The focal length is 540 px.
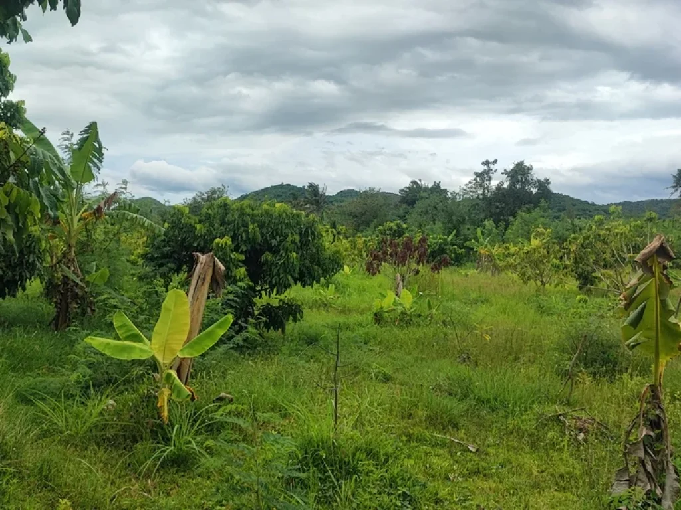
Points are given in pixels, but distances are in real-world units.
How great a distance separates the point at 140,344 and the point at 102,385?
35.1 inches

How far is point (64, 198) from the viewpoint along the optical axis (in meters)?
6.66

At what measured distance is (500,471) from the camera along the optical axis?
12.1 ft

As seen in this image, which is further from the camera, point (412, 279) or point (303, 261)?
point (412, 279)

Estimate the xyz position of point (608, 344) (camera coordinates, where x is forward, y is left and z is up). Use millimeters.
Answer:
(5961, -2957, -988)

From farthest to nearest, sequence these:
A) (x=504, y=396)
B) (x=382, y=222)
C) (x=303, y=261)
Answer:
1. (x=382, y=222)
2. (x=303, y=261)
3. (x=504, y=396)

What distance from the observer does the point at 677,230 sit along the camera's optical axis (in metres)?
11.8

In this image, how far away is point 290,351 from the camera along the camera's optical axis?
6379mm

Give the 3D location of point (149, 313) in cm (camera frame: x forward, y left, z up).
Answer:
(571, 202, -62)

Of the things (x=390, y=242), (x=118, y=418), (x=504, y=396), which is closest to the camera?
(x=118, y=418)

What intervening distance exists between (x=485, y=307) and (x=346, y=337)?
12.1 ft

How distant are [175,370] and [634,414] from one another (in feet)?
12.7

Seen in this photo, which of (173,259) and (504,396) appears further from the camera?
(173,259)

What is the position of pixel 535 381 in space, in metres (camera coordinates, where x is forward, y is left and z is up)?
(5.19, -1.88, -1.22)

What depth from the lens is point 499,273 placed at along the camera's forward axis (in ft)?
54.1

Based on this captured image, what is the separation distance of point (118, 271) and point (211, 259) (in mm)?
3720

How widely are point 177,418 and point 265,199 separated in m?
4.10

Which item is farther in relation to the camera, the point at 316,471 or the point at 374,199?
the point at 374,199

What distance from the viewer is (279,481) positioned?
321 cm

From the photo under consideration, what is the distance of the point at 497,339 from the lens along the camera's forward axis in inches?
262

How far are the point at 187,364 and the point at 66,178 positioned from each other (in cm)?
262

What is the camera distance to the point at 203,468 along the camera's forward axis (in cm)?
338

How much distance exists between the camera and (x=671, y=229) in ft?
38.4
